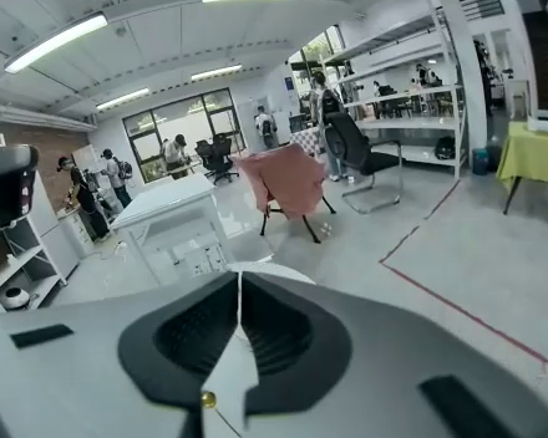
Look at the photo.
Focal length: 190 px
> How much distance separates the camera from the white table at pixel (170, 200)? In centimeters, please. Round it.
88
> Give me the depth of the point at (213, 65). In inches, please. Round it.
112
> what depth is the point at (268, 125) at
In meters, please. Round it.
4.18
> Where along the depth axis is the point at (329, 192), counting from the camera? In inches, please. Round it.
89
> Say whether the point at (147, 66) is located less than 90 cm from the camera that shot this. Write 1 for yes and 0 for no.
0
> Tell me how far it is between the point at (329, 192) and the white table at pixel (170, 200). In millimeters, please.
1854
